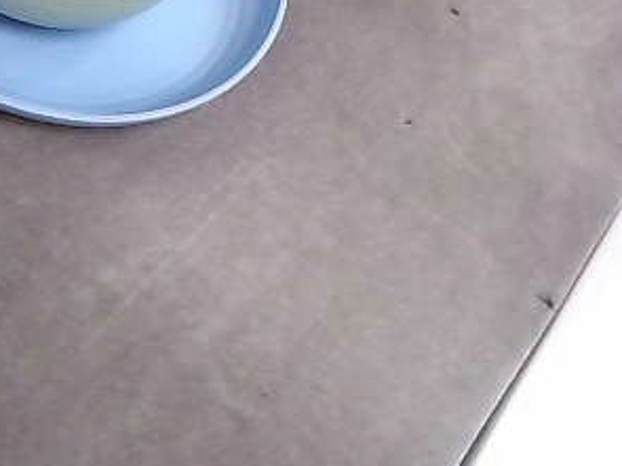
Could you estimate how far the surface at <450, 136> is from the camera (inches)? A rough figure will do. 19 inches
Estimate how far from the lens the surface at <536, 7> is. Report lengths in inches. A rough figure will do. 21 inches
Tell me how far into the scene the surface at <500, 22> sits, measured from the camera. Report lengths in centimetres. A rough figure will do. 53 centimetres
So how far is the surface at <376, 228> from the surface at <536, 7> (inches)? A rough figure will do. 7 inches
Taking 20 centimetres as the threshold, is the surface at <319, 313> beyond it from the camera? Yes
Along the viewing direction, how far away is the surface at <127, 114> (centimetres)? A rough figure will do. 38 centimetres
